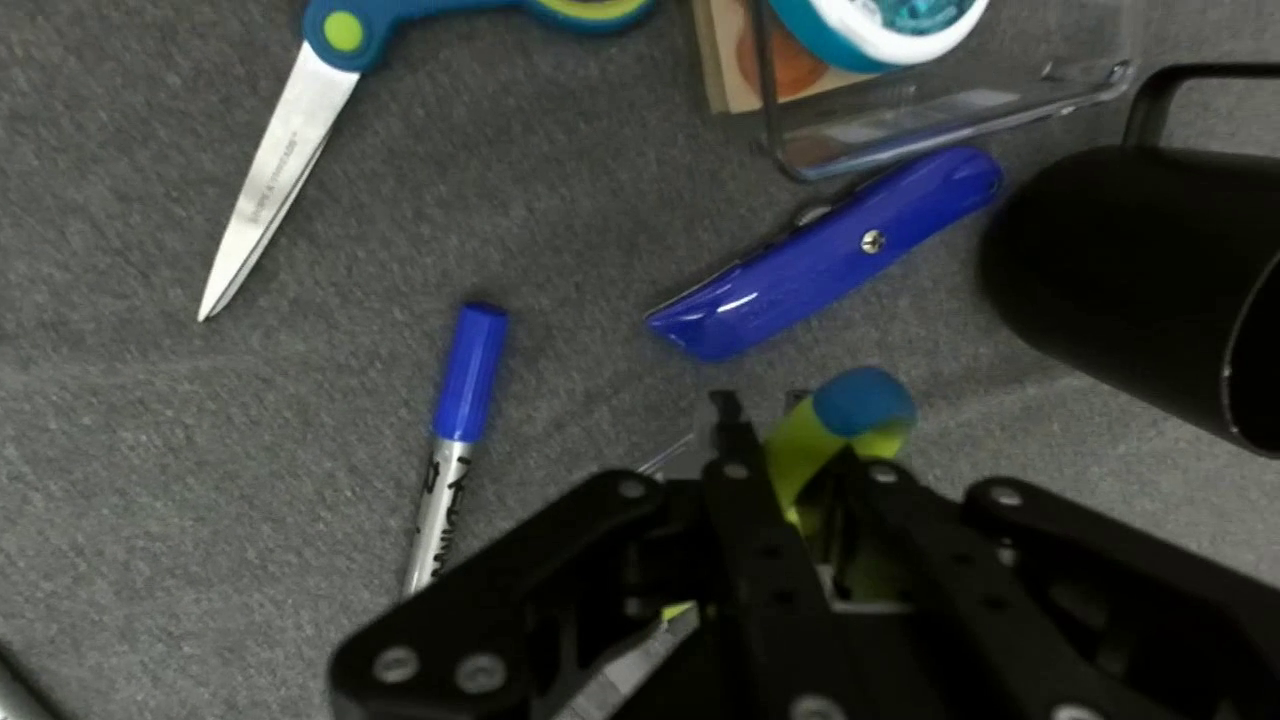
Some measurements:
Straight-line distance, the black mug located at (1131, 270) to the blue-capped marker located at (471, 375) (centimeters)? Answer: 20.7
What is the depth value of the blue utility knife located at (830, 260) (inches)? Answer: 10.1
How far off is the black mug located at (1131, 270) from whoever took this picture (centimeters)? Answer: 22.4
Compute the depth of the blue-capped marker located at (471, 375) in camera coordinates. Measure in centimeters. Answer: 23.7
